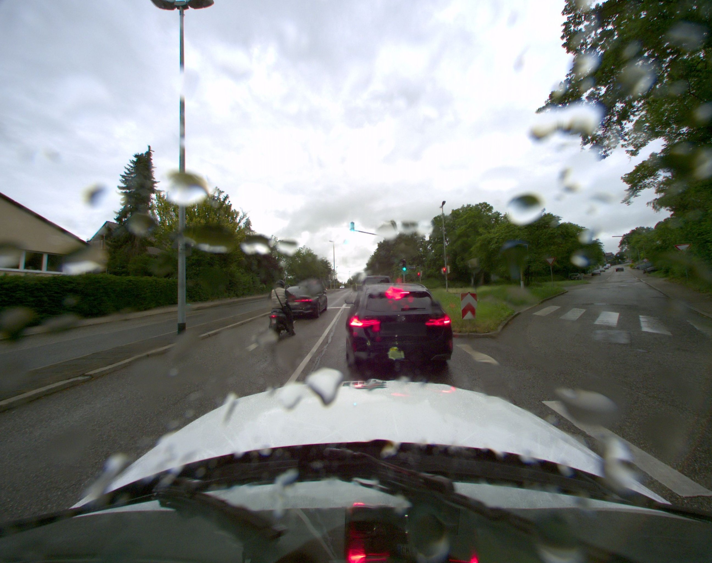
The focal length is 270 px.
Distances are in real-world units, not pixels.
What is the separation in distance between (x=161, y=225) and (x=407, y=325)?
91.6 ft

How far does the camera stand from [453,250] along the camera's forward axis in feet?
156

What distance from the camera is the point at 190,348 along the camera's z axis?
6.63 meters

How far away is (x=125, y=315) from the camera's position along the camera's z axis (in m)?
15.7

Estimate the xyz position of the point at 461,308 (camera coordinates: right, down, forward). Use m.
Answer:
(2.89, 0.82, 7.62)

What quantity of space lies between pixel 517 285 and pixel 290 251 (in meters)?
60.7

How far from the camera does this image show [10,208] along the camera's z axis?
17.6 metres

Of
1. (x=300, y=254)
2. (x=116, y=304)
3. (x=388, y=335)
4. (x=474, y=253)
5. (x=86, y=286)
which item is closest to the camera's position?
(x=388, y=335)

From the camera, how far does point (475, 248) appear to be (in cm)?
1967

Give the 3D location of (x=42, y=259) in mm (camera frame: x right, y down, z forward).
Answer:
(-26616, -1688, 22270)

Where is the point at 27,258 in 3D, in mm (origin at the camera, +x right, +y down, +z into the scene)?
(-23023, -1469, 18363)

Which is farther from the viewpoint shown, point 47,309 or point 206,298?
point 206,298

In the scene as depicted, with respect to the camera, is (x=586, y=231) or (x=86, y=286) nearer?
(x=86, y=286)

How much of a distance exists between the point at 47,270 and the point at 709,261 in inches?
1619

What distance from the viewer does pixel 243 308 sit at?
725 inches

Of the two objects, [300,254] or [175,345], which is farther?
[300,254]

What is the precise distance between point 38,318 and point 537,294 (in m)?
24.9

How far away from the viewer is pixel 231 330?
9020 mm

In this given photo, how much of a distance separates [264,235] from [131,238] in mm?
18490

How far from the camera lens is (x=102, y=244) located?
29566mm

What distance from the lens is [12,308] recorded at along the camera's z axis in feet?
36.1

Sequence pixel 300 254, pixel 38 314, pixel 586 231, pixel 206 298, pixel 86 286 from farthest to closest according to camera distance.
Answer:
pixel 300 254
pixel 586 231
pixel 206 298
pixel 86 286
pixel 38 314

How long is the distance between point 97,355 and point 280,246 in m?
68.8
